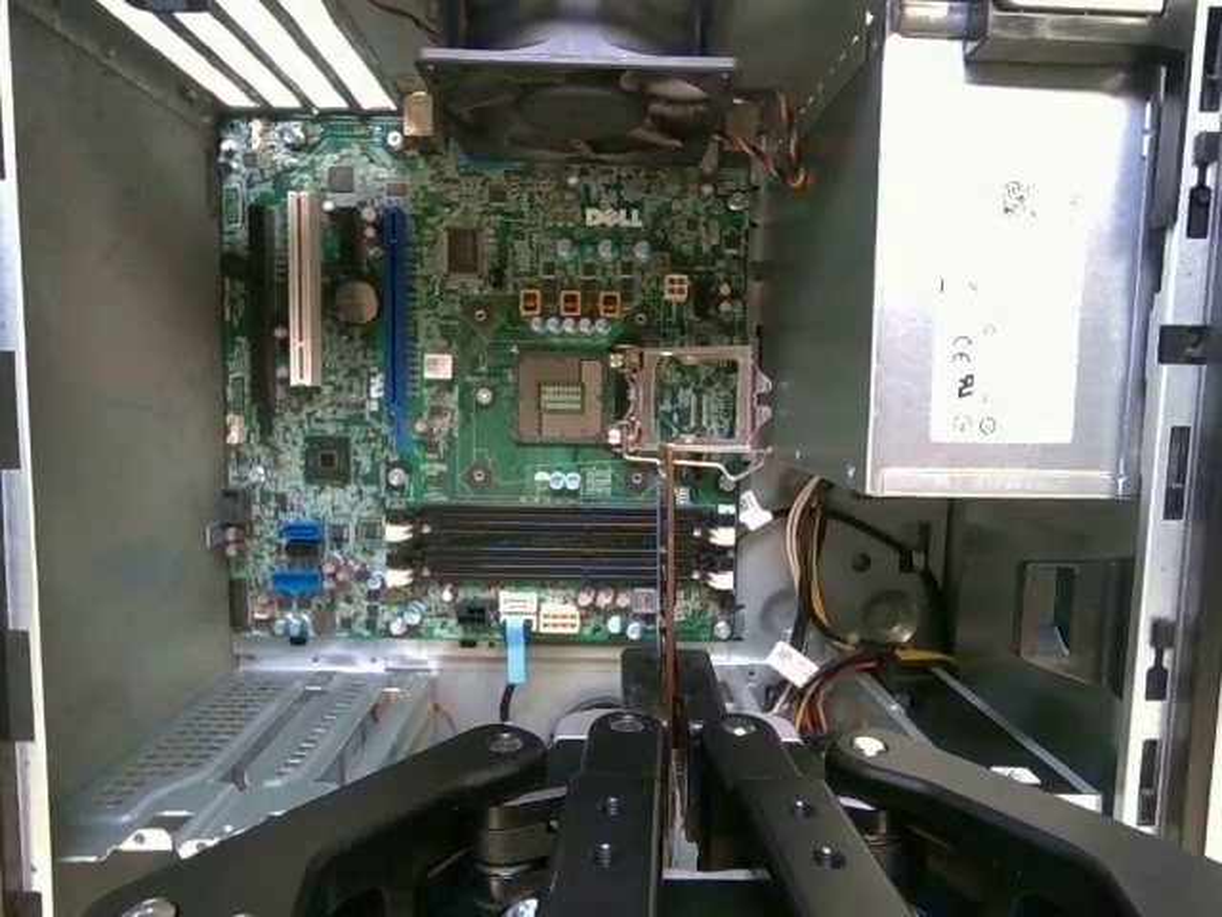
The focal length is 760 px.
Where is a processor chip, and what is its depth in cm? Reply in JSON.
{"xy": [562, 386], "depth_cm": 35.7}
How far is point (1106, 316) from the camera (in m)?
0.217
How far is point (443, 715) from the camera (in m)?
0.385
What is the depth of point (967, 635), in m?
0.351
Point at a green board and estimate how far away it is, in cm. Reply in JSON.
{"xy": [541, 266], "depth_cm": 35.2}
